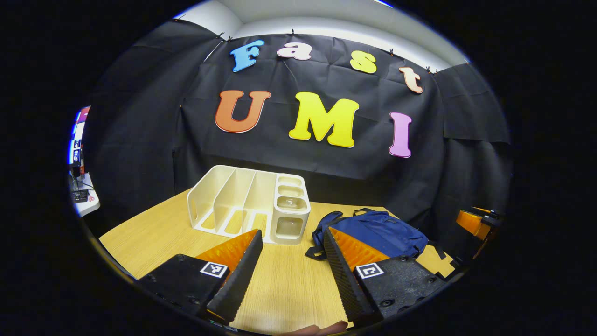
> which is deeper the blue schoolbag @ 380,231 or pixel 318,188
pixel 318,188
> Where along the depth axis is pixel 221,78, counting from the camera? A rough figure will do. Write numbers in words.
six hundred fifty-four millimetres
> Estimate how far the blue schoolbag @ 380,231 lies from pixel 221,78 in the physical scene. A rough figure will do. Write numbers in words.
one thousand one hundred eighty millimetres
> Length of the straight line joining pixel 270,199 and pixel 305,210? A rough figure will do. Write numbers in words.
two hundred twenty-eight millimetres
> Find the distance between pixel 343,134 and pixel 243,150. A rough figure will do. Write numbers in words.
five hundred twenty-eight millimetres
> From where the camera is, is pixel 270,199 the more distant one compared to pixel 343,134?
no
